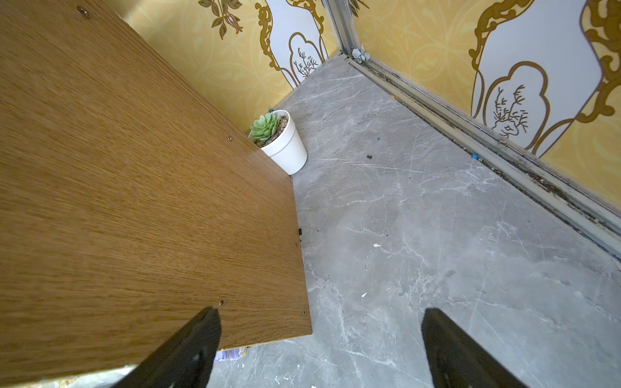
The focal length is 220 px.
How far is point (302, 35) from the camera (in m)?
0.533
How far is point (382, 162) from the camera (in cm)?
37.8
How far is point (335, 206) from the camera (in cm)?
37.9
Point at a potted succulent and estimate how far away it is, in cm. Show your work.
Location: (275, 135)
Edge pixels: (260, 116), (306, 161)
Span in the image = sqrt((306 - 260)^2 + (161 - 116)^2) = 64 px
True span ≈ 11.6 cm
Depth = focal length * true span / span in the image = 220 * 11.6 / 64 = 39.9 cm
